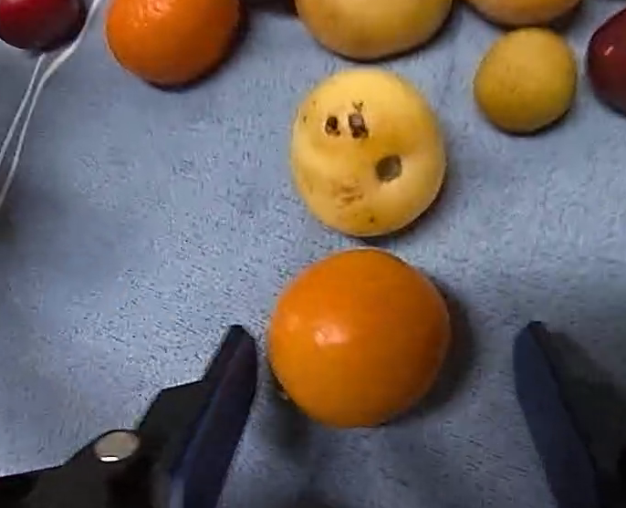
Tell me the distance from the viewpoint to the point at (x=60, y=166). Round it. Spell it out. eighteen centimetres
For this image, determine the depth of the point at (x=140, y=227). Round it. Spell it out. sixteen centimetres
Camera-to-point at (x=565, y=473) range? Round it. Spell it out. eight centimetres
what depth is the point at (x=43, y=450) at
Round it. Spell it out. fifteen centimetres
Depth to the point at (x=191, y=168), please. Round it. Spell it out. sixteen centimetres
Compute the norm of the vector from the point at (x=565, y=473) to the point at (x=43, y=450). Round it. Spell it out. fifteen centimetres
What's the depth of the point at (x=479, y=19) in this frame? Round it. Spell it out. fifteen centimetres
